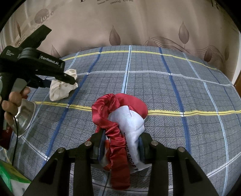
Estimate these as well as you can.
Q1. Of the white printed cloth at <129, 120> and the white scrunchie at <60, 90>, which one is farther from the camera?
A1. the white scrunchie

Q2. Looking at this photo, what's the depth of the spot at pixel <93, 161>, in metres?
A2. roughly 0.062 m

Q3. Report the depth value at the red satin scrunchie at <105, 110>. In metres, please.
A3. roughly 0.103 m

